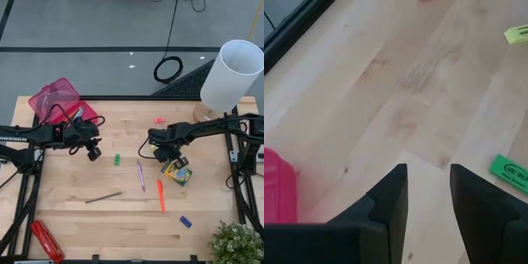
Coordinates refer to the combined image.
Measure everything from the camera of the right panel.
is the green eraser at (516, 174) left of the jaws no
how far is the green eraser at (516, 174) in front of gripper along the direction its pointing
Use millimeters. 96
